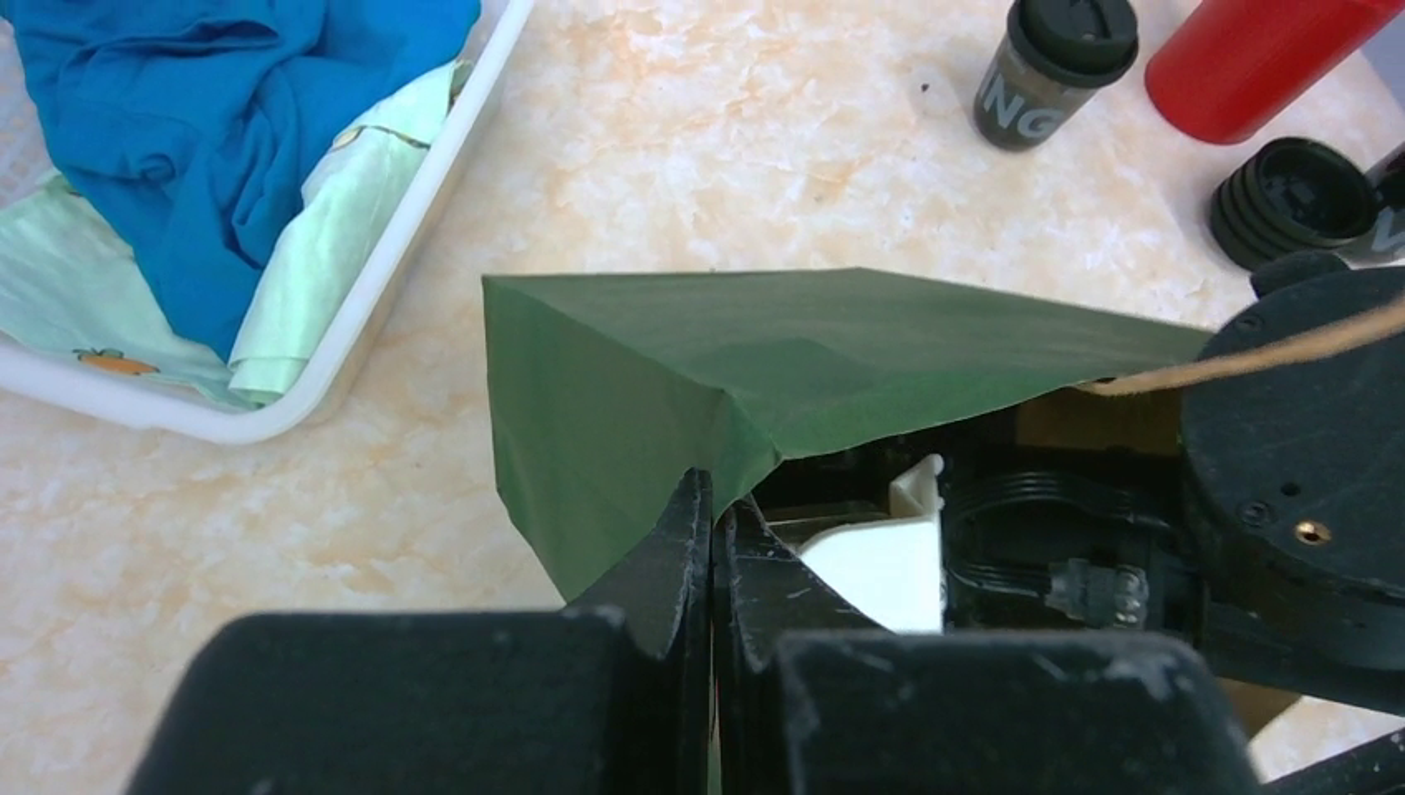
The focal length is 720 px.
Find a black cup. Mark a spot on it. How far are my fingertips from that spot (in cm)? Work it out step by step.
Where the fingertips would meet: pixel (714, 491), depth ≈ 14.9 cm
Black cup: pixel (1066, 53), depth ≈ 45.9 cm
Forward = object depth - fingertip depth = 45.9 - 14.9 = 31.0 cm
Right of the fingertips ≈ 22.8 cm
Down from the fingertips ≈ -24.2 cm
Straight-line distance = √(forward² + right² + down²) = √(31.0² + 22.8² + (-24.2)²) = 45.5 cm
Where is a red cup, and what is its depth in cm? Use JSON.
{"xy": [1251, 50], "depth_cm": 51.9}
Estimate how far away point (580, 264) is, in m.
0.478
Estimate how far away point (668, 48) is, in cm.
55.2
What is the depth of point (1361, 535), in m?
0.104
